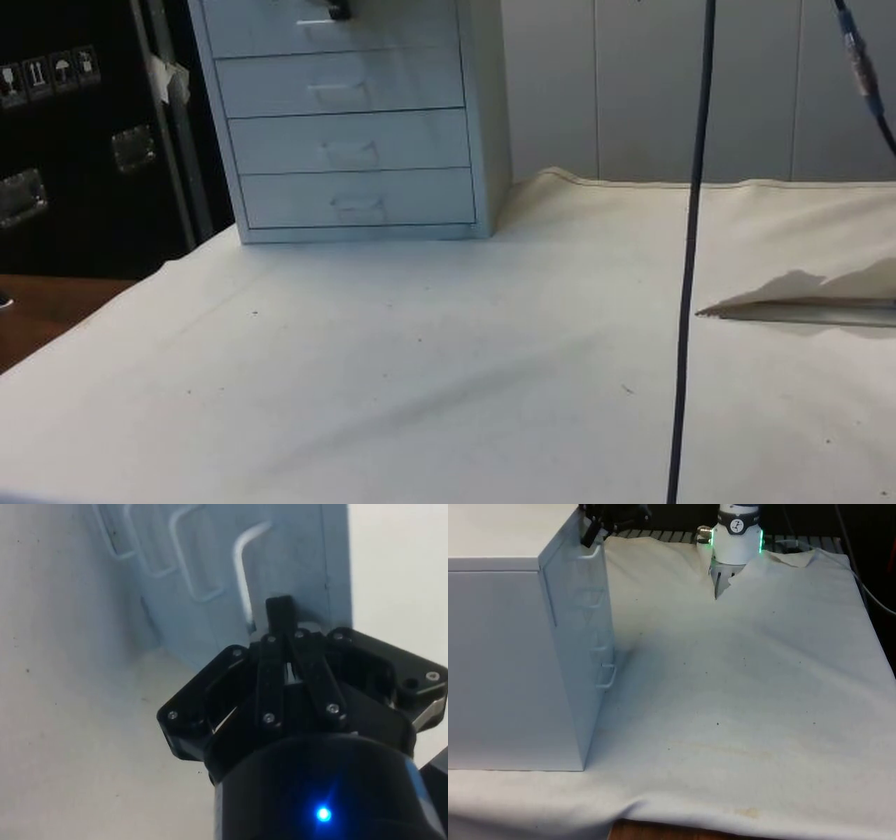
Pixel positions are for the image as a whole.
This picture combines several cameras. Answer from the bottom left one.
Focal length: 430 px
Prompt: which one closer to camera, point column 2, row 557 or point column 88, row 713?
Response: point column 2, row 557

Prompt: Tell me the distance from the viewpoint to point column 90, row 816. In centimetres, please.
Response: about 62.1 centimetres

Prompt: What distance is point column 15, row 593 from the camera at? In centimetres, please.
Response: about 44.9 centimetres

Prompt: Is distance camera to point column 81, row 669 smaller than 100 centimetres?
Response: yep

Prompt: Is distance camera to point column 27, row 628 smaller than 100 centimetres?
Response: yep

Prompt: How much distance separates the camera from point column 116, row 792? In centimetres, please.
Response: about 62.9 centimetres

